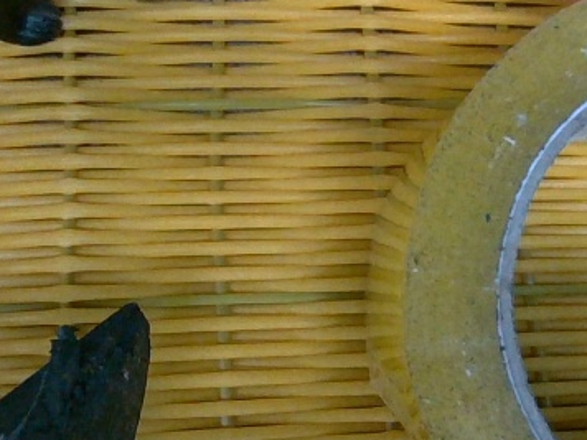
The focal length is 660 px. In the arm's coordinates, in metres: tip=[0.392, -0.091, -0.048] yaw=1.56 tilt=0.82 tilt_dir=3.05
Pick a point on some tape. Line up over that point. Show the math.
Tape: at (464, 282)
Going straight down, the gripper lands at: (421, 328)
Offset right in the image ≈ 0.005 m
Offset up in the image ≈ 0.006 m
Image right, in the arm's axes = (cos(yaw), sin(yaw)) = (cos(1.56), sin(1.56)) = (0.011, 1.000)
Image up, in the arm's axes = (-sin(yaw), cos(yaw)) = (-1.000, 0.011)
Move = offset right * image right + offset up * image up = 0.005 * (0.011, 1.000) + 0.006 * (-1.000, 0.011) = (-0.006, 0.005) m
Target = tip + move = (0.392, -0.091) + (-0.006, 0.005) = (0.386, -0.086) m
Length of the move = sqrt((-0.006)^2 + 0.005^2) = 0.008 m
Lined up to begin with (within 0.02 m)? 0.008 < 0.02, so yes
